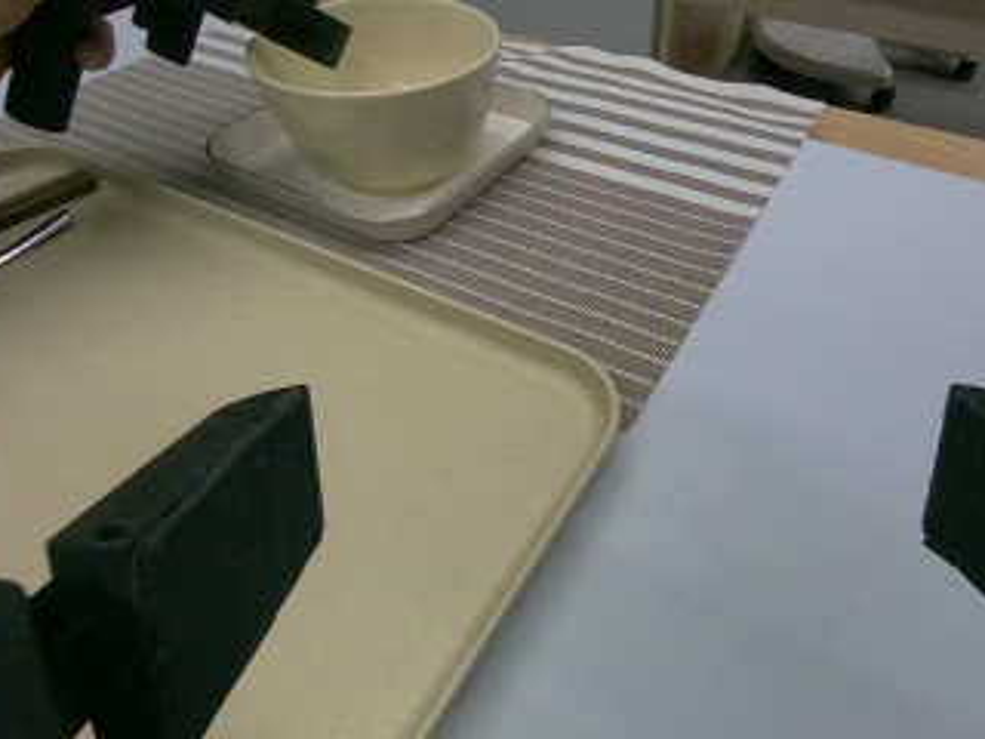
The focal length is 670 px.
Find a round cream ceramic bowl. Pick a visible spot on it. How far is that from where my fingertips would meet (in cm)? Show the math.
Where the fingertips would meet: pixel (615, 407), depth ~ 11.2 cm
Round cream ceramic bowl: pixel (380, 115), depth ~ 29.2 cm
Ahead = object depth - fingertip depth = 29.2 - 11.2 = 18.0 cm
Right of the fingertips ~ -8.9 cm
Down from the fingertips ~ -11.7 cm
Straight-line distance = sqrt(ahead**2 + right**2 + down**2) = sqrt(18.0**2 + (-8.9)**2 + (-11.7)**2) = 23.2 cm
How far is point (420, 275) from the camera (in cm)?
30.7
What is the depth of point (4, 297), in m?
0.293
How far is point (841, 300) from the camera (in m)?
0.297
